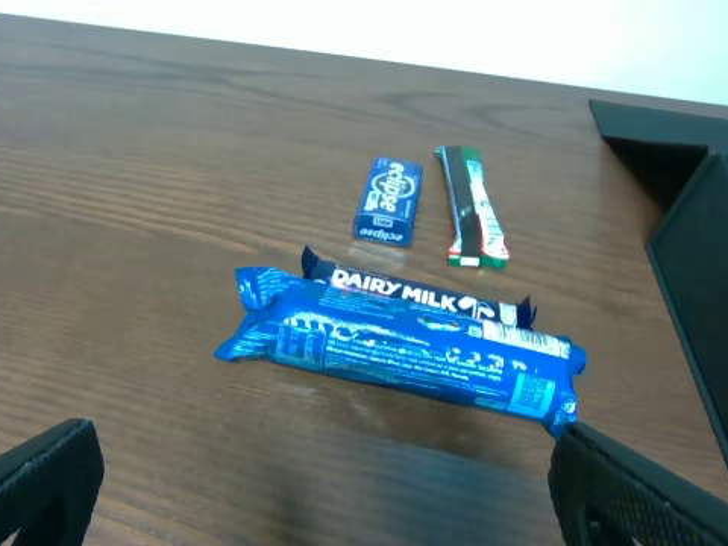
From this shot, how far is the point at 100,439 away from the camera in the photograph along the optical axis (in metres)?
0.227

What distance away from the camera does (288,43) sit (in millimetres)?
592

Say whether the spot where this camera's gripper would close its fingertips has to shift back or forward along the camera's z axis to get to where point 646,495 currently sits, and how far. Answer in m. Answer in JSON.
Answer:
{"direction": "back", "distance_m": 0.023}

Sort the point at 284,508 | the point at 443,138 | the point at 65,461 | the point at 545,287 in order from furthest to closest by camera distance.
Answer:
the point at 443,138 > the point at 545,287 > the point at 284,508 > the point at 65,461

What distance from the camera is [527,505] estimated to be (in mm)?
231

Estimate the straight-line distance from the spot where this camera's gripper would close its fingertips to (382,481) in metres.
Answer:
0.150

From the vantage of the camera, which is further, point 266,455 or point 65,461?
point 266,455

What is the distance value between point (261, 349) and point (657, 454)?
0.207 metres

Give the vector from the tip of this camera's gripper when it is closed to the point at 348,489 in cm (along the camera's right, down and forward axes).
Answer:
(0.1, 6.5, 13.1)

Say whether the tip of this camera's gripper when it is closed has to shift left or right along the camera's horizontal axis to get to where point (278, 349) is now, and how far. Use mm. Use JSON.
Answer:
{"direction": "left", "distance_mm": 36}

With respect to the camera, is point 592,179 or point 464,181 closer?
point 464,181

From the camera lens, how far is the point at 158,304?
0.291m

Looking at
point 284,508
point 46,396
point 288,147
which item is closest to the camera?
point 284,508

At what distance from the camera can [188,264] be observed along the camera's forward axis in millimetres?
317

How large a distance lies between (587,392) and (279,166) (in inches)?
10.98

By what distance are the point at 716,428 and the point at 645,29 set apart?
1.482 feet

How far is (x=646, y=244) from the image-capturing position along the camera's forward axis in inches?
14.93

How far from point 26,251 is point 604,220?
1.380 feet

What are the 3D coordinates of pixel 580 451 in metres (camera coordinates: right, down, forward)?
(0.037, 0.031, 0.089)

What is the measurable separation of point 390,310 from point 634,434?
0.466 ft

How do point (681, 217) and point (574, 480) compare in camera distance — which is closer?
point (574, 480)

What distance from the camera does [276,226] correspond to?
0.352m

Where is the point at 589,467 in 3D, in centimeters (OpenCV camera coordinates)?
(3.8, 3.3, 8.6)

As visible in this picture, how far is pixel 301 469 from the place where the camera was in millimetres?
229

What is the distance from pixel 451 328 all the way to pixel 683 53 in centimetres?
50.7

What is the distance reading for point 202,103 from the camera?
0.473 metres

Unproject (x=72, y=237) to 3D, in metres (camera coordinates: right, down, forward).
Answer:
(-0.202, -0.025, 0.324)
